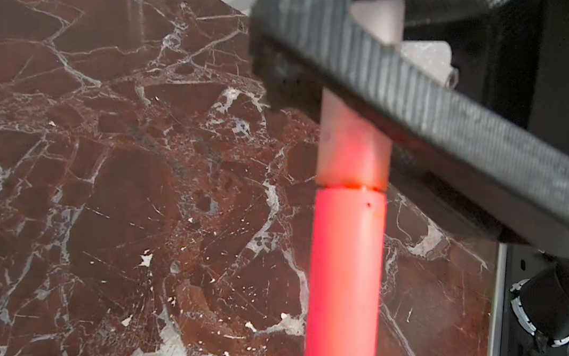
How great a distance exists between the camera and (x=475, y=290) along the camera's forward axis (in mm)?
357

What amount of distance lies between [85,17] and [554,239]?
554mm

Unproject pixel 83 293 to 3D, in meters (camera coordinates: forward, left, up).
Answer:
(0.277, 0.146, -0.082)

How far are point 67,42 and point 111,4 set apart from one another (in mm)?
99

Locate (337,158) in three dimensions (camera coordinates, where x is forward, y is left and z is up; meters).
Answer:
(0.068, -0.010, 0.003)

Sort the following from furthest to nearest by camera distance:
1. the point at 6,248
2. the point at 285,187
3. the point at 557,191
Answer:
the point at 285,187, the point at 6,248, the point at 557,191

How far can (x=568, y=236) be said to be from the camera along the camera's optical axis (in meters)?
0.060

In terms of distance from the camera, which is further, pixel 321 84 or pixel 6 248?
pixel 6 248

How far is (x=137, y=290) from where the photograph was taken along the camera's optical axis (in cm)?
28.7

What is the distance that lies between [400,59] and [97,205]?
1.060 feet

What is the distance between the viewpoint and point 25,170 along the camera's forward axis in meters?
0.338

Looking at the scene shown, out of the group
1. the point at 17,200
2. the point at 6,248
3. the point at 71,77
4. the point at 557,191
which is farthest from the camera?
the point at 71,77

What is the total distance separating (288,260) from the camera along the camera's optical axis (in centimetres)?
33.2

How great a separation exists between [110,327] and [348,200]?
0.260 m

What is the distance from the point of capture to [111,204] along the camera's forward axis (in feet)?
1.095

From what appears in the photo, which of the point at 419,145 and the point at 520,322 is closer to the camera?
the point at 419,145

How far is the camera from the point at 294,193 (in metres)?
0.389

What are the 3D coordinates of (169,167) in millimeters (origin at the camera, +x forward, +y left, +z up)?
(374, 109, 6)

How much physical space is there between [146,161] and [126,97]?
9.0cm

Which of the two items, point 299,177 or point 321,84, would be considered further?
point 299,177

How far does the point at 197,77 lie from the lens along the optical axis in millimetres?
477

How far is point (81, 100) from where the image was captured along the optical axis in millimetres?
408

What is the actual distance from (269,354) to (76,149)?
250mm
